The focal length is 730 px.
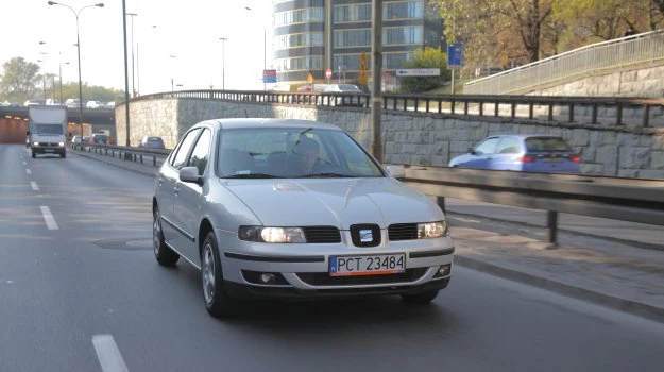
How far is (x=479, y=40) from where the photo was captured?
37.9 meters

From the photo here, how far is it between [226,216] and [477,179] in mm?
5154

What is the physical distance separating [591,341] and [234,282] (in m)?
2.55

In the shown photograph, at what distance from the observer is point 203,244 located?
6000mm

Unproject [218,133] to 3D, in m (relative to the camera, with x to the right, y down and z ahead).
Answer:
(-1.02, -0.47, 6.62)

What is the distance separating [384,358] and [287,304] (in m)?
1.66

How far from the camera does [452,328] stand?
5477mm

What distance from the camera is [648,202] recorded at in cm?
724

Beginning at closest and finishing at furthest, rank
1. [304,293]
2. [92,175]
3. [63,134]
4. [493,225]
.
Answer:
[304,293], [493,225], [92,175], [63,134]

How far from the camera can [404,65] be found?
228 ft

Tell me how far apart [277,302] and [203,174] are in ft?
4.16

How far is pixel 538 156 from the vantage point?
15.9 meters

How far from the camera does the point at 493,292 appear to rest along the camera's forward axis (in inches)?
265

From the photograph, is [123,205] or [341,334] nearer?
[341,334]

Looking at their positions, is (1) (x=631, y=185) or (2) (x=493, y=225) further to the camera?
(2) (x=493, y=225)

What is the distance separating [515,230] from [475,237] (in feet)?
3.00

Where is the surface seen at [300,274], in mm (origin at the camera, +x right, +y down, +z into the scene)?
(-220, 613, 5078)

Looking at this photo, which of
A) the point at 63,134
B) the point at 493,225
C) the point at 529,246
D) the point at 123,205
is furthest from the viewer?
the point at 63,134

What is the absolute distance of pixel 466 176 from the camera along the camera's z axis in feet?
32.8

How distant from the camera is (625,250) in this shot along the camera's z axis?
858cm

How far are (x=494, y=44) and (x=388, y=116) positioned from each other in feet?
46.1

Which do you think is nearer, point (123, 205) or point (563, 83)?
point (123, 205)

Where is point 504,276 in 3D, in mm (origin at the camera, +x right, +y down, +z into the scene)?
(1734, 915, 7402)
